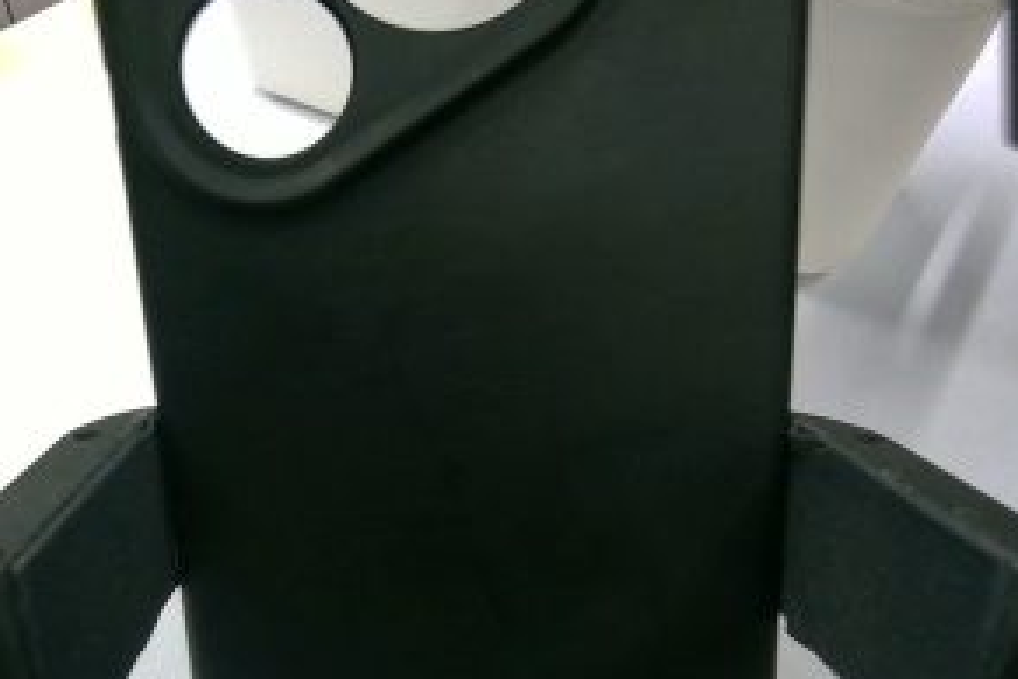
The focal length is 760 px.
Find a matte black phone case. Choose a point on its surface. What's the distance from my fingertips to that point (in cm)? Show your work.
Where the fingertips would meet: pixel (471, 442), depth ≈ 11.2 cm
Matte black phone case: pixel (470, 299), depth ≈ 8.1 cm
Forward = object depth - fingertip depth = 8.1 - 11.2 = -3.1 cm
Right of the fingertips ≈ -0.3 cm
Down from the fingertips ≈ -1.7 cm
Straight-line distance = sqrt(forward^2 + right^2 + down^2) = sqrt((-3.1)^2 + (-0.3)^2 + (-1.7)^2) = 3.5 cm
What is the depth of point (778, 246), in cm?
8.0
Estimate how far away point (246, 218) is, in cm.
8.1
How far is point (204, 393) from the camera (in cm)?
8.6
